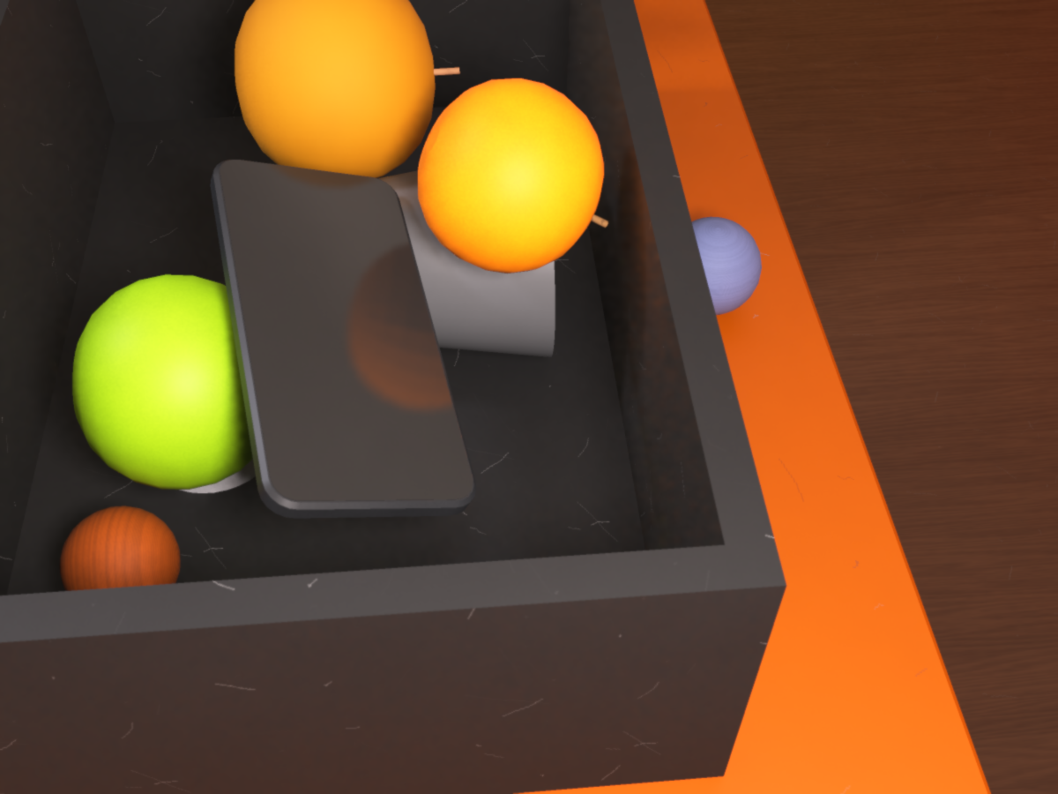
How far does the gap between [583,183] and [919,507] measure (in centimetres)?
112.9

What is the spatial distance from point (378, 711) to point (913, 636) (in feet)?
0.666

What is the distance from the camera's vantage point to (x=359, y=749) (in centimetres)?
34.8

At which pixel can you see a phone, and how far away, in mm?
[336, 347], 386 mm

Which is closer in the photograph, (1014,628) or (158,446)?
(158,446)

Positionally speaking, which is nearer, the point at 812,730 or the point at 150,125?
the point at 812,730

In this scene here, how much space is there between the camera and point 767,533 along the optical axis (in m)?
0.306

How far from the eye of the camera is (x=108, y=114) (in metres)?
0.595

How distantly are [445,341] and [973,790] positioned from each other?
24.8 centimetres

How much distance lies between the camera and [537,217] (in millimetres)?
384

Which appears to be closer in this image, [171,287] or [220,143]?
[171,287]

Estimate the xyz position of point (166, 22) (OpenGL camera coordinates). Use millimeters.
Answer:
(-174, 180, -566)

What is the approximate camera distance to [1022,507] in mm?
1406

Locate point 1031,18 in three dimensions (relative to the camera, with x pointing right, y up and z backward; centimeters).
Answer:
(89.0, 66.8, -208.4)

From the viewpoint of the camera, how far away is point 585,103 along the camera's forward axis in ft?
1.763

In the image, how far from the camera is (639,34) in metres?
0.453

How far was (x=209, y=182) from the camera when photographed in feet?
1.890

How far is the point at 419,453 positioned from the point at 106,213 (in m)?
0.272
